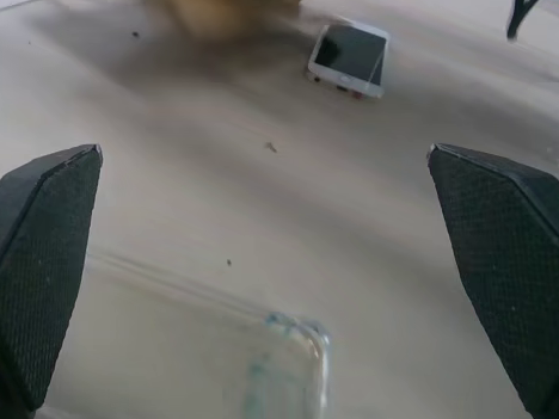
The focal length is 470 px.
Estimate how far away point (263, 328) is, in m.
0.18
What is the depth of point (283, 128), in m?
0.28
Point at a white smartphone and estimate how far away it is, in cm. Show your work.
Position in the image: (348, 55)
Edge pixels: (315, 47), (383, 65)
Apparent size = √((383 − 315)² + (65 − 47)²) = 70 px
Real size ≈ 5.3 cm
Depth = focal length × real size ÷ apparent size = 470 × 5.3 ÷ 70 = 35.6 cm
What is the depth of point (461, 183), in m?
0.09
